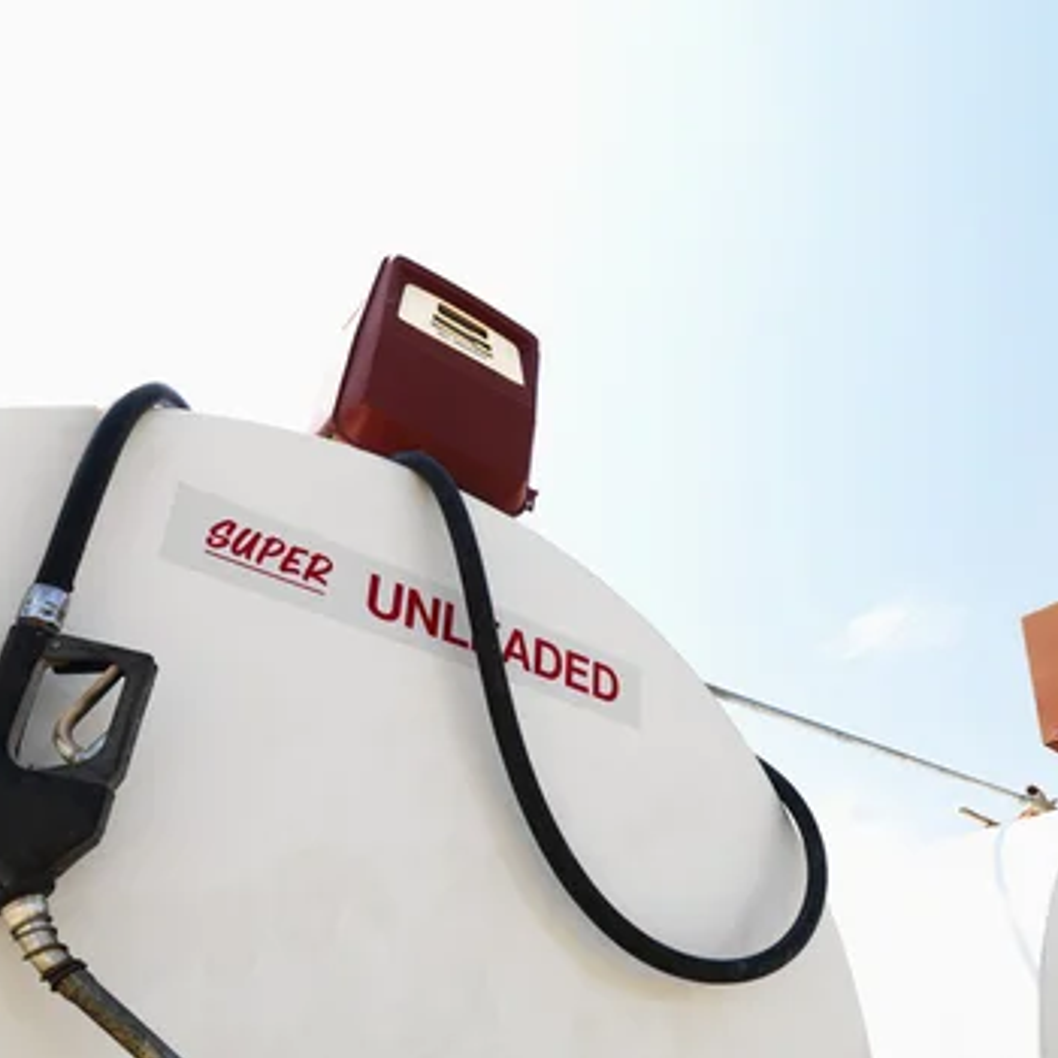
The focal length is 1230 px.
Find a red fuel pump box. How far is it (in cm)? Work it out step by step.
Location: (442, 385)
Endpoints: (373, 285), (533, 503)
Apparent size = sqrt((533 - 373)**2 + (503 - 285)**2) = 270 px
True size ~ 33.3 cm
Distance from the camera = focal length * true size / apparent size = 1230 * 33.3 / 270 = 151.7 cm
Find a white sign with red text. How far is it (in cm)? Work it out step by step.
Location: (382, 600)
Endpoints: (170, 515), (636, 696)
Apparent size = sqrt((636 - 170)**2 + (696 - 515)**2) = 500 px
True size ~ 50.6 cm
Distance from the camera = focal length * true size / apparent size = 1230 * 50.6 / 500 = 124.5 cm
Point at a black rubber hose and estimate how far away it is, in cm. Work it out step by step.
Location: (542, 808)
Endpoints: (391, 457), (754, 977)
Apparent size = sqrt((754 - 391)**2 + (977 - 457)**2) = 634 px
True size ~ 62.2 cm
Distance from the camera = focal length * true size / apparent size = 1230 * 62.2 / 634 = 120.7 cm
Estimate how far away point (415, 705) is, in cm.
122.9
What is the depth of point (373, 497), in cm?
132.2
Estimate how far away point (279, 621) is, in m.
1.182
